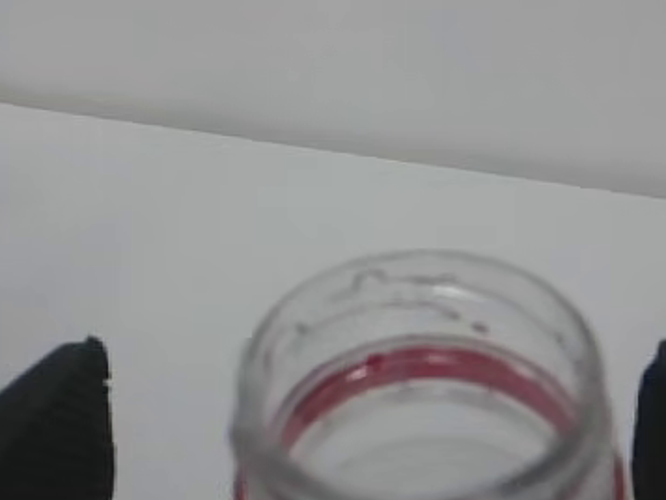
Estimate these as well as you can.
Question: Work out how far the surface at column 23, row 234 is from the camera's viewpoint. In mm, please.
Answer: 498 mm.

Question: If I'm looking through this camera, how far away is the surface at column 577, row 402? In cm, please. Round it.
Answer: 35 cm.

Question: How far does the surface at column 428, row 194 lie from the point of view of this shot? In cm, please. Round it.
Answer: 48 cm.

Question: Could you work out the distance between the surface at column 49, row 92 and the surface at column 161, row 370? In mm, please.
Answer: 290 mm.

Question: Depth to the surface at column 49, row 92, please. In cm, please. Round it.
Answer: 61 cm.

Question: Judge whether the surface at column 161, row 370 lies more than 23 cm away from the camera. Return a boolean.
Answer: True

